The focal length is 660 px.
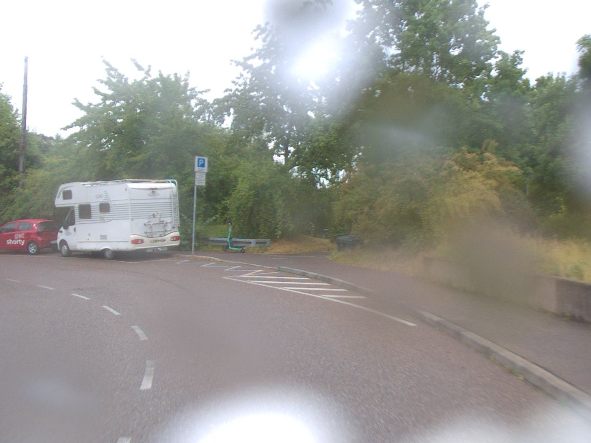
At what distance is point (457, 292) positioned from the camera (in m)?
13.1

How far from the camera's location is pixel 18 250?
30754mm

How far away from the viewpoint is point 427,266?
1560 centimetres

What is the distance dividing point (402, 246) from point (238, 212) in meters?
9.22

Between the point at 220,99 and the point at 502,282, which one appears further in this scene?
the point at 220,99

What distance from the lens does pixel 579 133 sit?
1045 inches

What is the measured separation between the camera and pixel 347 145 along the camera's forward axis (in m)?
24.7

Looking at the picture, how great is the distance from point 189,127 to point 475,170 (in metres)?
15.8

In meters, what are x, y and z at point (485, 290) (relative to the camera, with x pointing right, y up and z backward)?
(3.65, -1.25, -12.55)

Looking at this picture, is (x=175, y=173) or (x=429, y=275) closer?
(x=429, y=275)

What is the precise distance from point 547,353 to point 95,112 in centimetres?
2872

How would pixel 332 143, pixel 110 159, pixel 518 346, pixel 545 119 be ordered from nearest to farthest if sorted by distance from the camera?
pixel 518 346
pixel 332 143
pixel 545 119
pixel 110 159

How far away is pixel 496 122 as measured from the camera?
2229 cm

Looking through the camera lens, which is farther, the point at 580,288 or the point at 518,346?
the point at 580,288

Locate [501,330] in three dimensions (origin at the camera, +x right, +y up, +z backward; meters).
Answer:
(2.67, -1.34, -8.46)

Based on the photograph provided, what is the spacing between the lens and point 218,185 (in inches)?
1286

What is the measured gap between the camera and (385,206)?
1927cm

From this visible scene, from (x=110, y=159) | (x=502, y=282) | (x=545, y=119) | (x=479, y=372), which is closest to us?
(x=479, y=372)

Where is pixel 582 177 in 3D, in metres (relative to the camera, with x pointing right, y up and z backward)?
(12.58, 1.86, -28.43)

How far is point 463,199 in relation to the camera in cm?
1772

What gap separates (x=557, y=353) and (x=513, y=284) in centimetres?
460

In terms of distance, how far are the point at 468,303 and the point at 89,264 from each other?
59.4ft

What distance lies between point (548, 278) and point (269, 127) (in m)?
22.0
